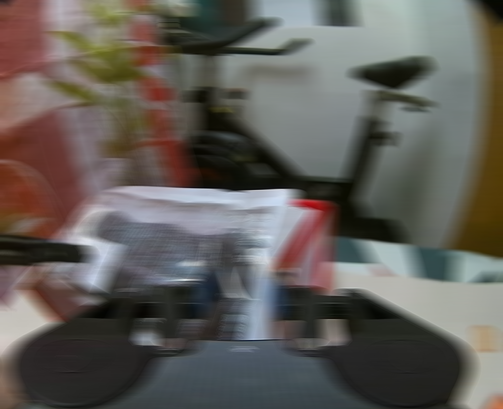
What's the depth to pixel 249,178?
87.0 centimetres
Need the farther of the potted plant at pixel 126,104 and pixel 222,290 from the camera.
the potted plant at pixel 126,104
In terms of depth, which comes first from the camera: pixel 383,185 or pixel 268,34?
pixel 268,34
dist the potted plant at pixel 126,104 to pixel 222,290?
64.0 centimetres
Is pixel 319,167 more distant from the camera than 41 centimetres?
yes
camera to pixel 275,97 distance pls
92.3 centimetres
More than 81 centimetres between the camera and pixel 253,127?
yes
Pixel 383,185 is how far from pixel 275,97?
62.3 centimetres
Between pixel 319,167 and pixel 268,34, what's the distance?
64.6 centimetres
